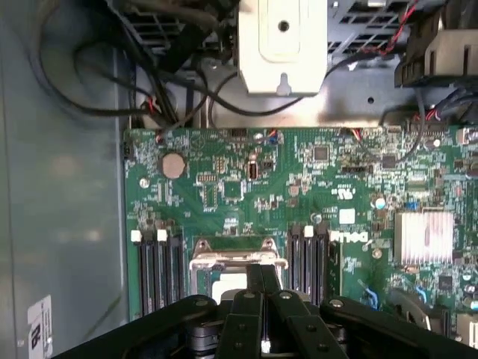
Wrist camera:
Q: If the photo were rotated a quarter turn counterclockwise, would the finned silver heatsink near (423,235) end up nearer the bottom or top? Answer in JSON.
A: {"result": "top"}
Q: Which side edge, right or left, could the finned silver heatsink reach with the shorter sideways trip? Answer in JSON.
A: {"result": "right"}
